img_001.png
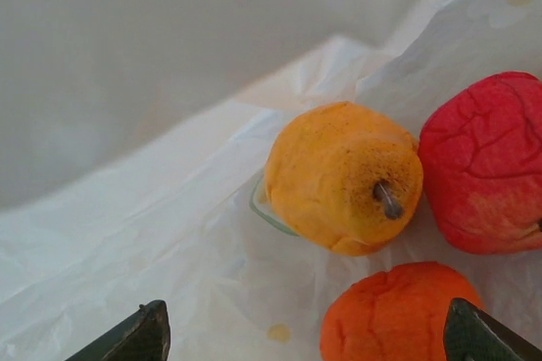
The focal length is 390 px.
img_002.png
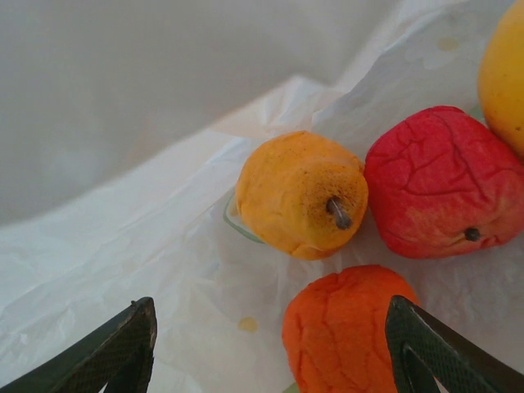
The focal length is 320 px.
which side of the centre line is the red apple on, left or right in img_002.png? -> Right.
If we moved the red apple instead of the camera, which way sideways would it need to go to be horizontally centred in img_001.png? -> Left.
